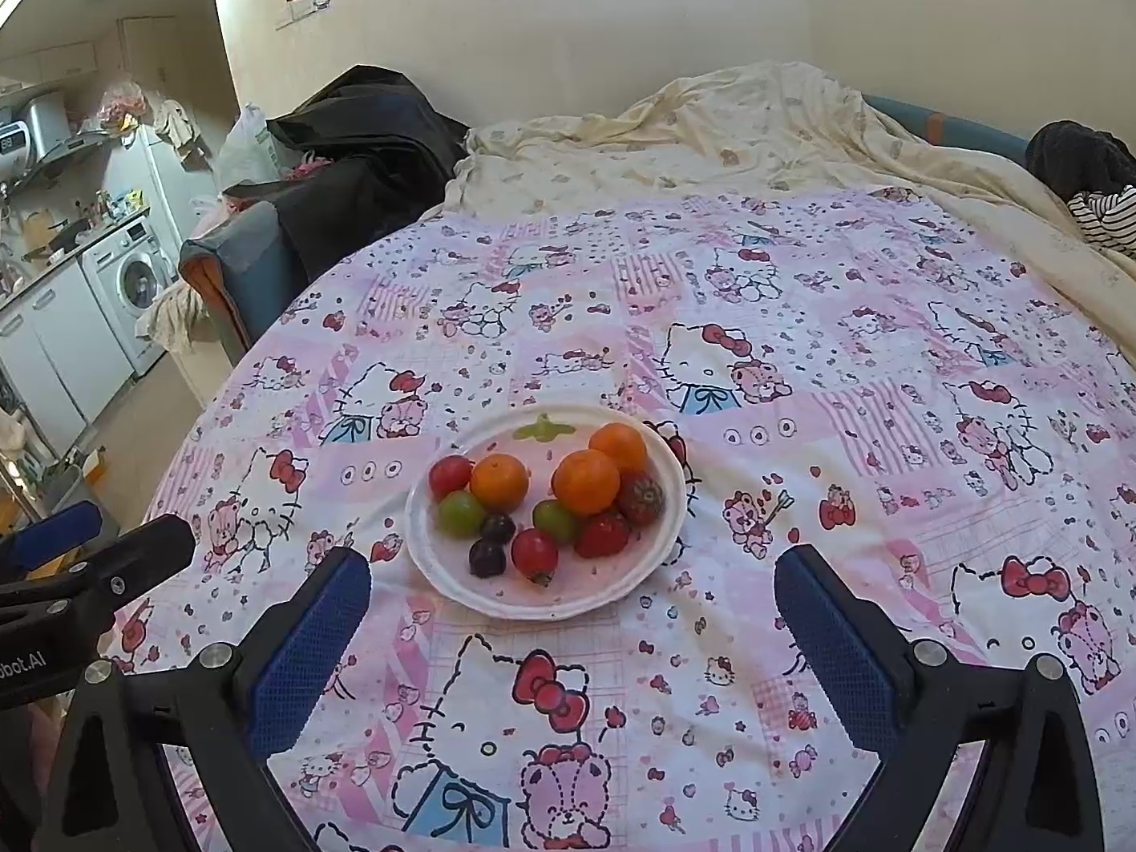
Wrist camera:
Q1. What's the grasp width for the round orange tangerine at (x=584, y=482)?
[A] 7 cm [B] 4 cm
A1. [B]

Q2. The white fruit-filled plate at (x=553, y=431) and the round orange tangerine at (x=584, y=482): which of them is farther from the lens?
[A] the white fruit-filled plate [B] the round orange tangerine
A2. [A]

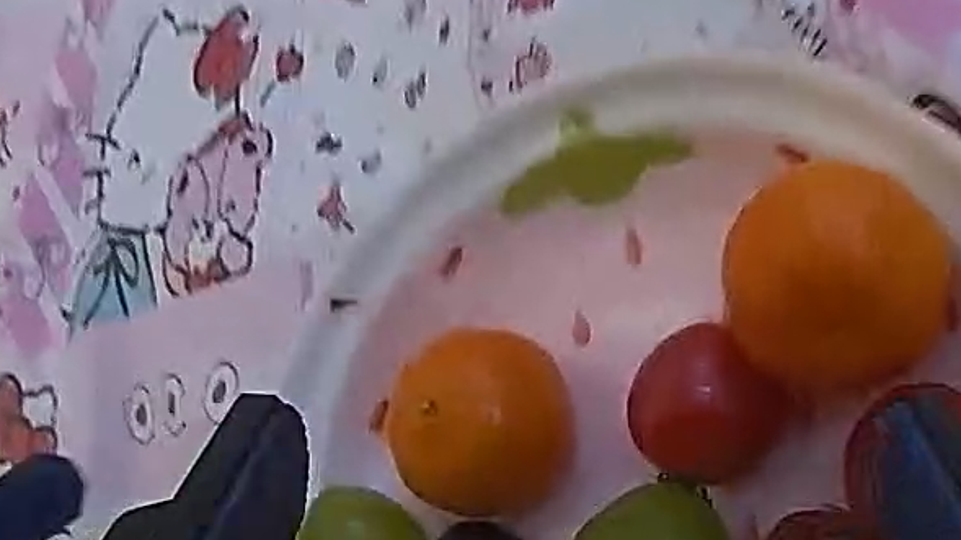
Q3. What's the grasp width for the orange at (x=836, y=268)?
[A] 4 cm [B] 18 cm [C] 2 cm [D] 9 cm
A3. [A]

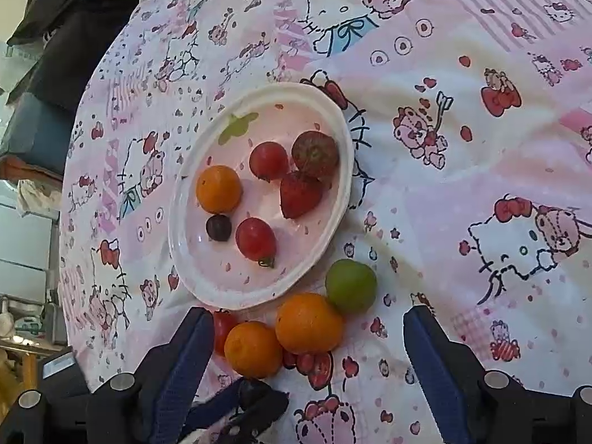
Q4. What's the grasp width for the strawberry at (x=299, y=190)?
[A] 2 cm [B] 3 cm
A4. [B]

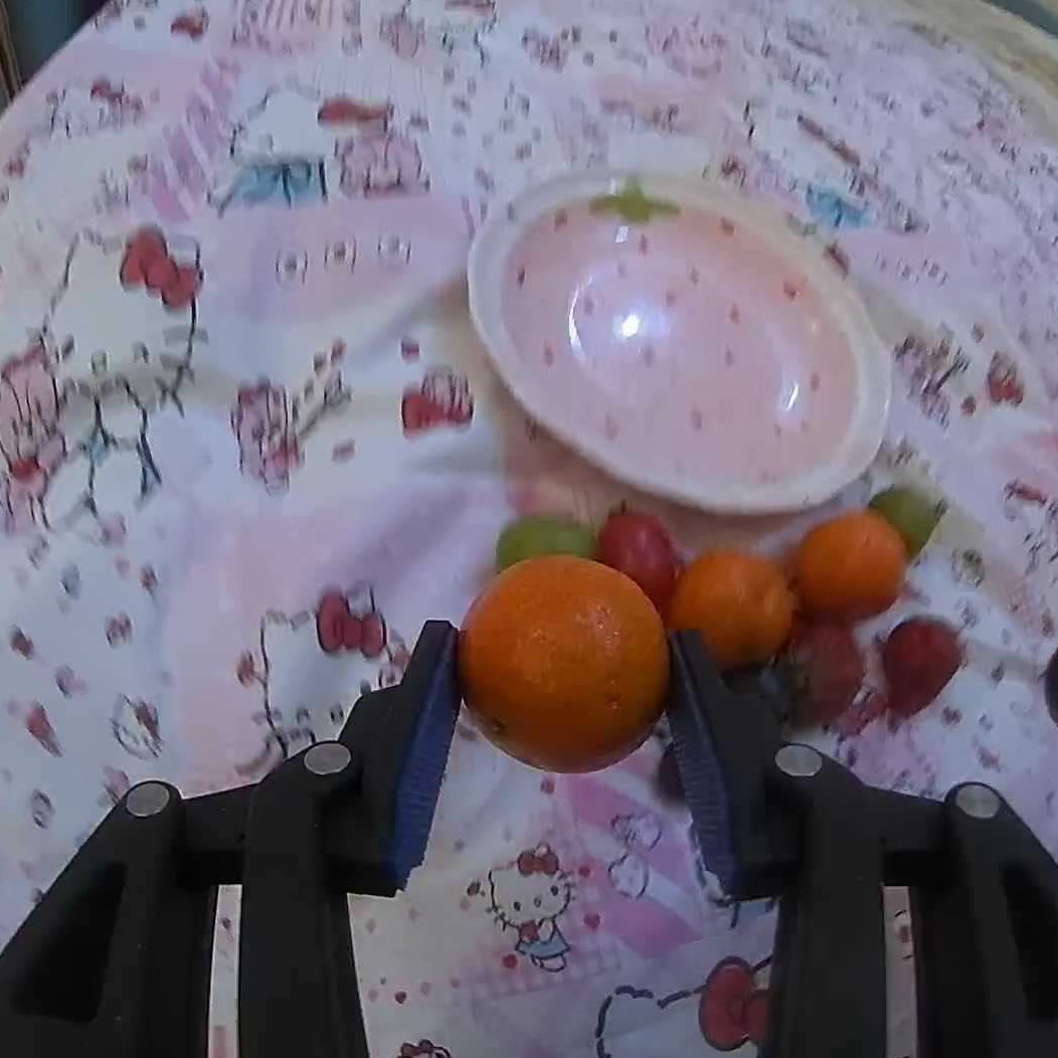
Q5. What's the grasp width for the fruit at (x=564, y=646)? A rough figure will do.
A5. 4 cm

